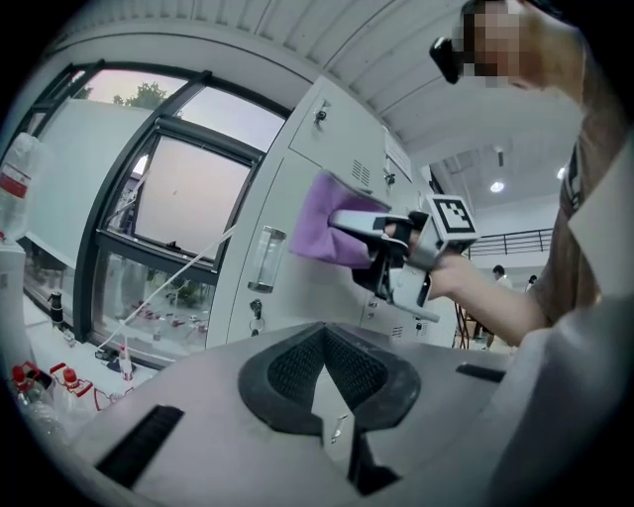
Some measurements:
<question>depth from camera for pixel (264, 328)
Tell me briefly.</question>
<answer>Its depth is about 22.6 cm.</answer>
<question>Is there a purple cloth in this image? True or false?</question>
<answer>True</answer>
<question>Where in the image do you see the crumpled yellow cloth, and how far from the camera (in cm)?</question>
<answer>No crumpled yellow cloth in view, so I can't say.</answer>
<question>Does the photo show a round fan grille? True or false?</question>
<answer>False</answer>
